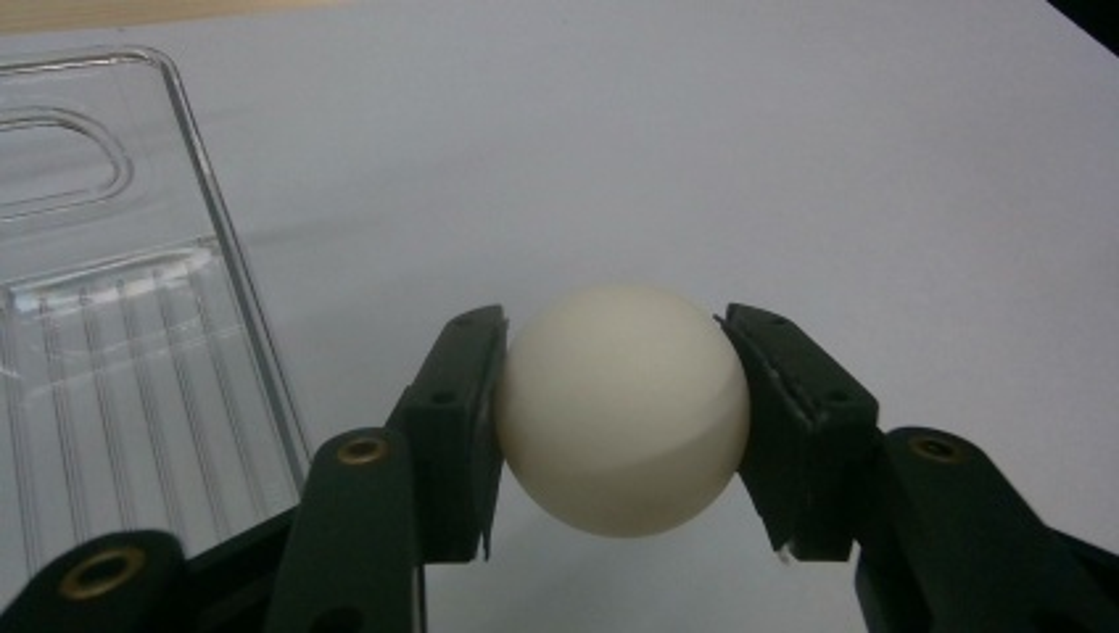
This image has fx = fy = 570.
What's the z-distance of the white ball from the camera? The estimated depth of the white ball from the camera is 0.067 m.
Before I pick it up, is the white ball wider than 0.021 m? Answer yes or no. Yes.
